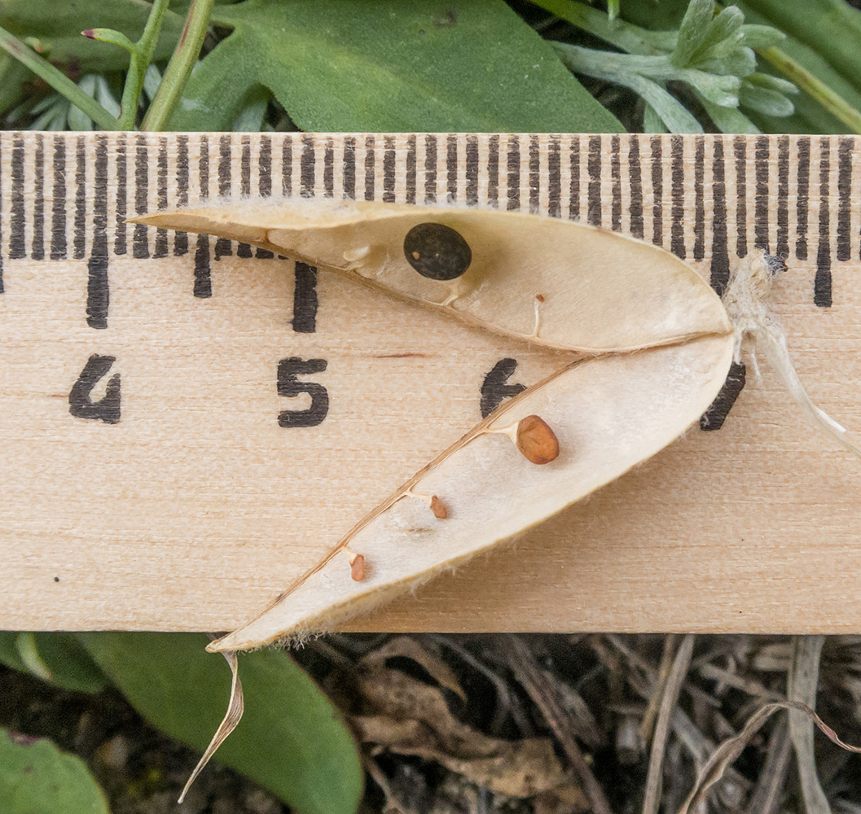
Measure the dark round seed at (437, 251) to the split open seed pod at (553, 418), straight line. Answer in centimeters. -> 1 centimeter
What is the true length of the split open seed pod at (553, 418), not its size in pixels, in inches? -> 1 inch
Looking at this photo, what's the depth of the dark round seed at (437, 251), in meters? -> 0.05 meters
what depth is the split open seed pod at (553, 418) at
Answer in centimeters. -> 5 centimeters
